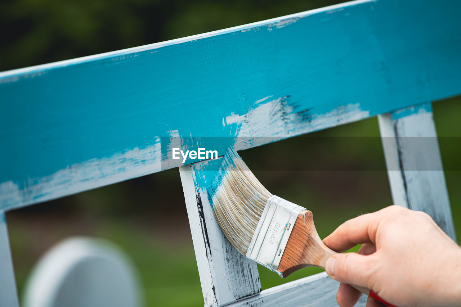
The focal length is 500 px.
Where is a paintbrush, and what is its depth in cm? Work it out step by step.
Position in the image: (266, 221)
Opposite edges: (214, 177), (391, 305)
Size in pixels = sqrt((391 - 214)^2 + (305 - 177)^2) = 218 px
True size: about 16.8 cm
Depth = focal length * true size / size in pixels = 500 * 16.8 / 218 = 38.5 cm
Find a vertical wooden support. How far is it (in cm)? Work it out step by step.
Position in the image: (416, 163)
Opposite edges: (398, 111), (454, 239)
Size in pixels = sqrt((454 - 398)^2 + (239 - 111)^2) = 140 px
True size: about 13.8 cm
Depth = focal length * true size / size in pixels = 500 * 13.8 / 140 = 49.3 cm
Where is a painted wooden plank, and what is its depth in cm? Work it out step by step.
Position in the image: (214, 244)
Opposite edges: (189, 165), (235, 300)
Size in pixels = sqrt((235 - 189)^2 + (300 - 165)^2) = 143 px
True size: about 11.5 cm
Depth = focal length * true size / size in pixels = 500 * 11.5 / 143 = 40.2 cm
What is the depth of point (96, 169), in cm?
36.8
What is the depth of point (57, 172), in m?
0.358
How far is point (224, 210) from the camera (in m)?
0.398
